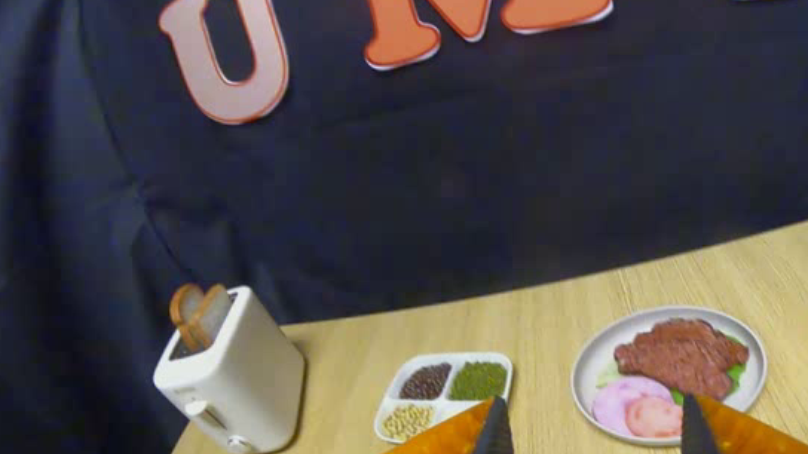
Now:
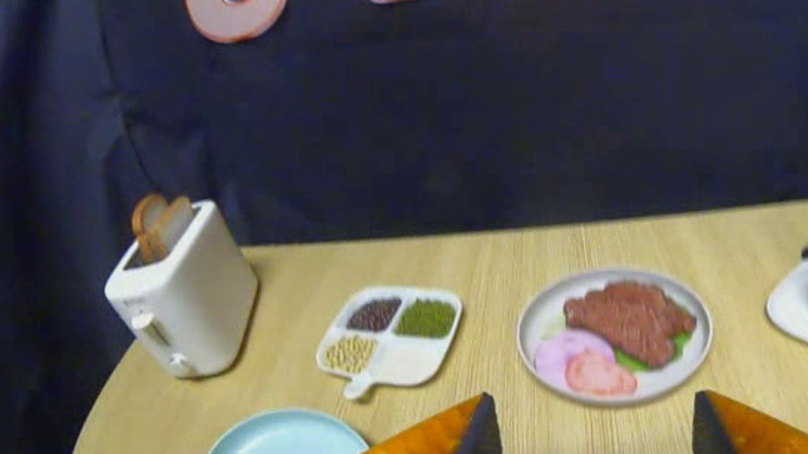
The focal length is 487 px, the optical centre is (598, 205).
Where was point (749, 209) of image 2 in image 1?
[784, 230]
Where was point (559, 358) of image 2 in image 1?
[617, 405]
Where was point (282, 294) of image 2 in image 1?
[331, 370]
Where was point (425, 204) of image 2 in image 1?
[461, 263]
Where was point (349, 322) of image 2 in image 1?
[402, 392]
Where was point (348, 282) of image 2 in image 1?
[395, 352]
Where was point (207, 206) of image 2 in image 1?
[243, 292]
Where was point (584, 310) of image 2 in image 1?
[635, 355]
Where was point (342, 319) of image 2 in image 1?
[394, 389]
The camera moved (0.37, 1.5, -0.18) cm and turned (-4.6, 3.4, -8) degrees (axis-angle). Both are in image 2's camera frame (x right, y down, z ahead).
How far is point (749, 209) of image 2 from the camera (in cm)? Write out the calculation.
Same point in image 1: (784, 230)
Lens distortion: too large to triangulate
Depth ≈ 77.8 cm
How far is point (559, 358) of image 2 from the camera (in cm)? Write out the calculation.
Same point in image 1: (617, 405)
Lens distortion: too large to triangulate
Depth ≈ 47.0 cm
